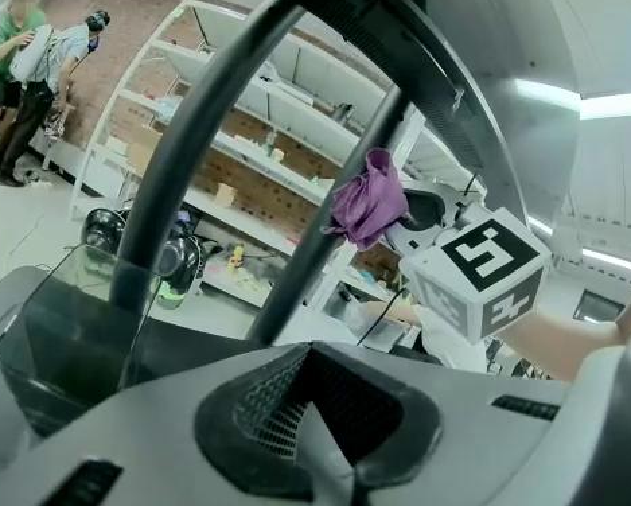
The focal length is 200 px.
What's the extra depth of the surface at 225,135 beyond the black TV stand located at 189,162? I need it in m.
0.874 m
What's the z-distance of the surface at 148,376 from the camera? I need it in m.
0.137 m
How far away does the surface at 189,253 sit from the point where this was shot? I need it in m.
1.025 m
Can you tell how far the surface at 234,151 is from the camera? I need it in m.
1.436 m
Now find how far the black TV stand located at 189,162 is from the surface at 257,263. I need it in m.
1.610 m
